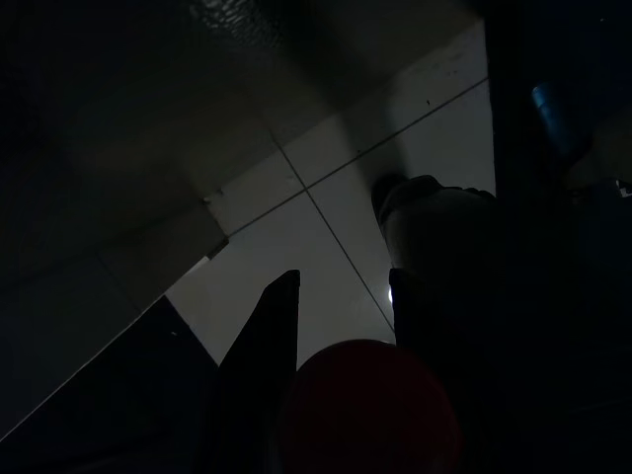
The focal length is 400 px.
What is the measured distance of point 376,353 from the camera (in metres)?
0.071

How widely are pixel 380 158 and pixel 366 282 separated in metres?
0.205

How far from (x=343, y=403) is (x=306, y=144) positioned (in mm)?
564

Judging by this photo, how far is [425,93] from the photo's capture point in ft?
1.880

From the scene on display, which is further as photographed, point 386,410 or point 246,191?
point 246,191

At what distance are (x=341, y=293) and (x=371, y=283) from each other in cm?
5.4

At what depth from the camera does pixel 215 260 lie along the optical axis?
0.669 m

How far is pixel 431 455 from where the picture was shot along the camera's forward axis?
0.061 meters

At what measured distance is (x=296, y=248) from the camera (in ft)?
2.140

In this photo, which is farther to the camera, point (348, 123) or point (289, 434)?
point (348, 123)

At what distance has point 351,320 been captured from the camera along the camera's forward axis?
26.83 inches

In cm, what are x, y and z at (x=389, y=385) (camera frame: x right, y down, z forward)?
(1.2, 2.5, 6.7)

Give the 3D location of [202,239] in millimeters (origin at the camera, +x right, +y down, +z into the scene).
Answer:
(-164, 3, 568)

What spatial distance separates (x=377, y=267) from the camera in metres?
0.654

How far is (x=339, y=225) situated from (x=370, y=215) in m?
0.053

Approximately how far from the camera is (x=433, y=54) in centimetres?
55.8

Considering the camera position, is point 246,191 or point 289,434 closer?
point 289,434

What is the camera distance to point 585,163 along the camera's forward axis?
50.7 centimetres

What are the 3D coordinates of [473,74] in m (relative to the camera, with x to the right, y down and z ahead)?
(0.223, -0.232, 0.563)

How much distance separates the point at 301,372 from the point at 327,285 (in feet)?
1.960

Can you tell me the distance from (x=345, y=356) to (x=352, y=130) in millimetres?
554
